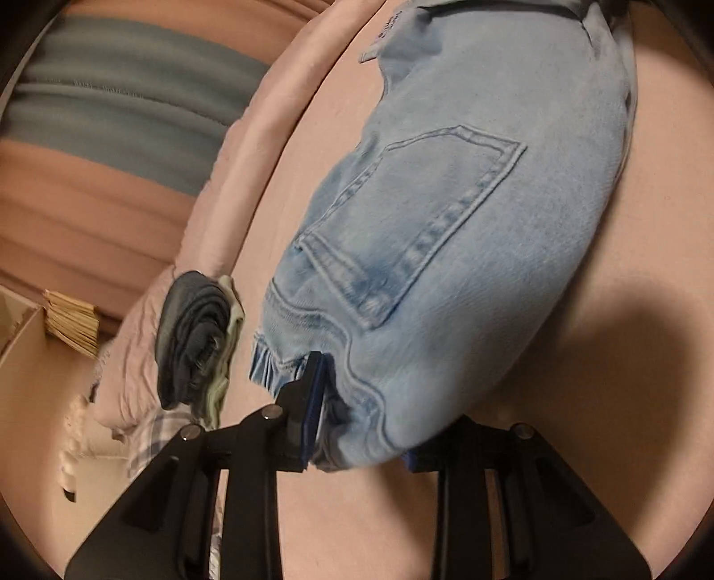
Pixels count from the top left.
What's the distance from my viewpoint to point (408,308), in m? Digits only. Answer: 0.091
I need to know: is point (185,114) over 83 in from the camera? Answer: no
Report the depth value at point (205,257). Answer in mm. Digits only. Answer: 513
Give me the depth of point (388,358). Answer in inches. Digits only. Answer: 3.5
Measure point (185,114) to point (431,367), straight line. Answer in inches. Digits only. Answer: 55.0
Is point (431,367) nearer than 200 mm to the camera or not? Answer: yes
